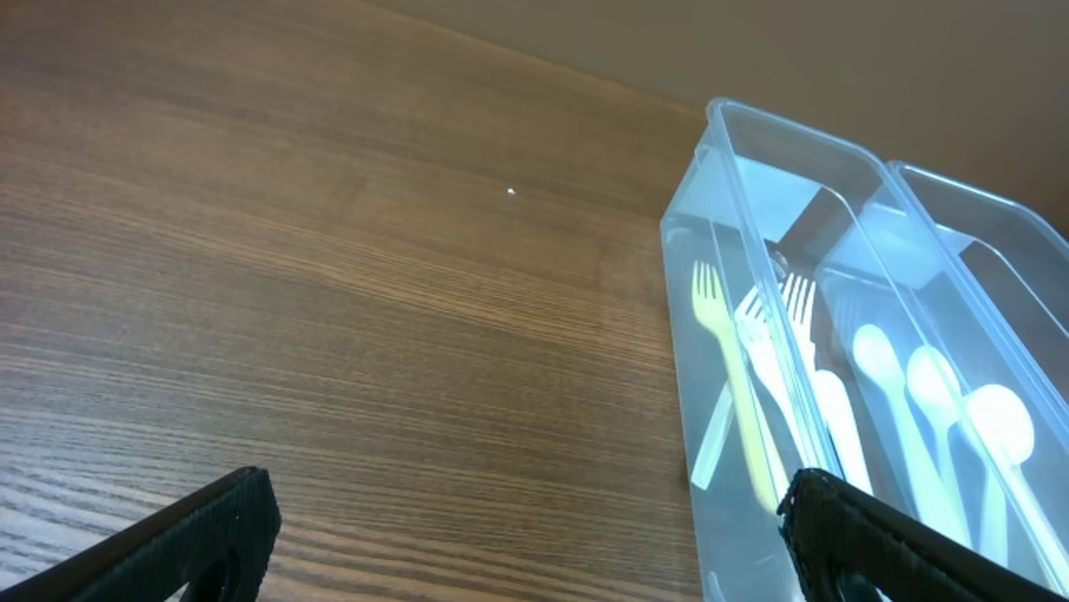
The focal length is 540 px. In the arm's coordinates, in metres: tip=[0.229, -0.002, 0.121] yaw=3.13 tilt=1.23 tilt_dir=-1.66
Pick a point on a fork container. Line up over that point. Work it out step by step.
Fork container: pixel (792, 206)
Where the gripper would land: below the picture
Gap right in the picture ≈ 0.220 m
Gap up in the picture ≈ 0.290 m
Picture right, in the arm's axes = (cos(yaw), sin(yaw)) = (cos(3.13), sin(3.13)) = (-1.000, 0.012)
Picture up, in the arm's axes = (-sin(yaw), cos(yaw)) = (-0.012, -1.000)
Move = gap right × picture right + gap up × picture up = 0.220 × (-1.000, 0.012) + 0.290 × (-0.012, -1.000) = (-0.223, -0.287) m
Target = tip + move = (0.229, -0.002) + (-0.223, -0.287) = (0.006, -0.289) m
Length of the move = √((-0.223)² + (-0.287)²) = 0.363 m
Already lined up (within 0.02 m)? 0.363 ≥ 0.02, so no
